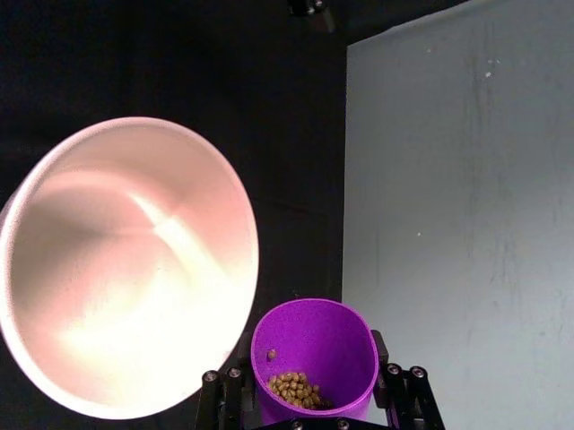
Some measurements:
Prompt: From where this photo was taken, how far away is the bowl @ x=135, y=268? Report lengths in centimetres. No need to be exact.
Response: Roughly 22 cm.

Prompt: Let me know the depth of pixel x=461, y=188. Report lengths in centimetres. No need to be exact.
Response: Roughly 70 cm.

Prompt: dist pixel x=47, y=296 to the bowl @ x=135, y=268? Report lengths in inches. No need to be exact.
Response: Roughly 2 in.

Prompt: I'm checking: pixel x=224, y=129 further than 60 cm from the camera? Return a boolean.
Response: False

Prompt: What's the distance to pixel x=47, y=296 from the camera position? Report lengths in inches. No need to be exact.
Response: Roughly 7 in.

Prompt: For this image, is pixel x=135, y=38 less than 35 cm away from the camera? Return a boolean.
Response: True

